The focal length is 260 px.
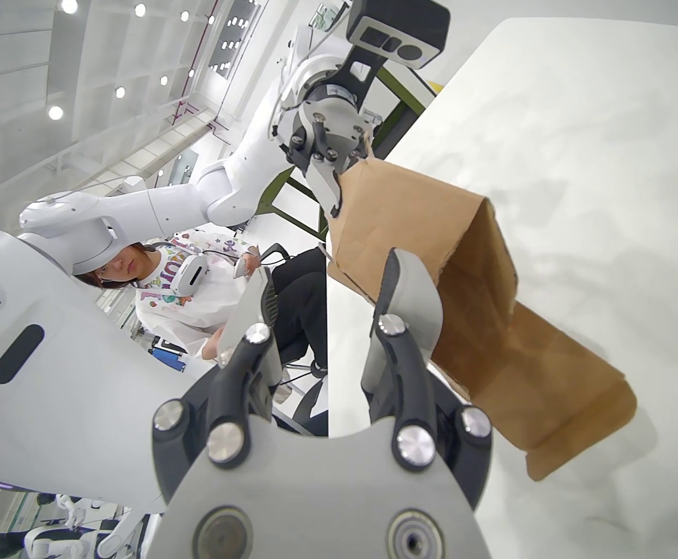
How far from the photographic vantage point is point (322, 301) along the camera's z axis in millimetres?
724

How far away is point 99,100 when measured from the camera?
3.899 metres

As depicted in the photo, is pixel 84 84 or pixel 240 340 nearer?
pixel 240 340

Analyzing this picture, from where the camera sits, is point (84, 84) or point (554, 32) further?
point (84, 84)

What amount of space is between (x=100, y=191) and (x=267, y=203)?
16.551ft

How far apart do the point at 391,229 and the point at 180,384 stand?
477mm

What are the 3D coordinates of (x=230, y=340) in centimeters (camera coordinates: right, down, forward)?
(-3.4, 2.5, 8.3)

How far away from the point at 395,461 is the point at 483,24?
218.9 centimetres

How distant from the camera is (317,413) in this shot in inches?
32.26

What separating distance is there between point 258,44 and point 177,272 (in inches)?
232.48

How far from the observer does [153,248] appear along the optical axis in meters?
0.883

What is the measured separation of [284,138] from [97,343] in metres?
0.374

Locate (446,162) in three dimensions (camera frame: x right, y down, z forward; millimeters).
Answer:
(184, -165, 398)

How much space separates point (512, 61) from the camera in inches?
13.82

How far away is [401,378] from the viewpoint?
0.071 m

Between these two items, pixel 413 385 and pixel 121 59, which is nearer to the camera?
pixel 413 385

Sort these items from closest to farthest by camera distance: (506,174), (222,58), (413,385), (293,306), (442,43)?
(413,385)
(442,43)
(506,174)
(293,306)
(222,58)

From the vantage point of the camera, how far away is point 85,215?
403 mm

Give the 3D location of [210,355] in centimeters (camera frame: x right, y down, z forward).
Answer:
(-41.9, 31.1, 85.8)

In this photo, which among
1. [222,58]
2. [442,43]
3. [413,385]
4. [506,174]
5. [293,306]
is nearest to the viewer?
[413,385]

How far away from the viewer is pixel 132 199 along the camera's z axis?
443 mm

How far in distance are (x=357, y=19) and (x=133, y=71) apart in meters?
6.257

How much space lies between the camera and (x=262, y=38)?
4.663 meters
